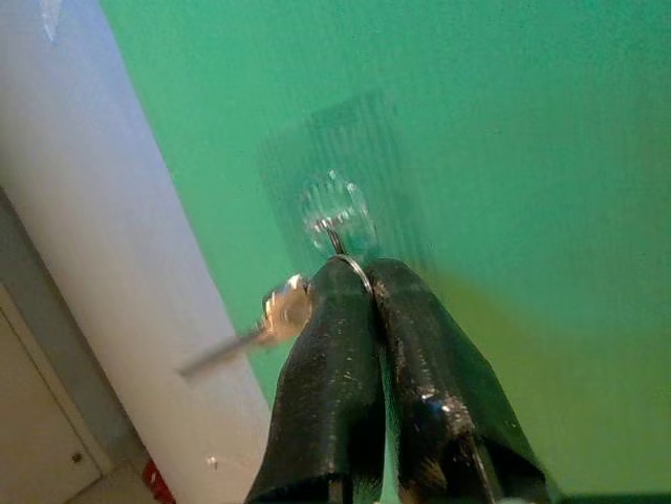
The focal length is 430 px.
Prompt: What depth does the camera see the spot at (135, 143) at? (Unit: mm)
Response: ~208mm

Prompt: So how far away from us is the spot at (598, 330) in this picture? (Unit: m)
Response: ~0.086m

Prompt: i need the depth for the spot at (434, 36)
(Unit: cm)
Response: ~8.2cm

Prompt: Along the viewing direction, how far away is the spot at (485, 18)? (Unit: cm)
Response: ~7.5cm

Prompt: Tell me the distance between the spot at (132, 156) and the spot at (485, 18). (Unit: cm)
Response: ~19.5cm

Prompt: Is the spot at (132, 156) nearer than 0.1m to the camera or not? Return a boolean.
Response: False

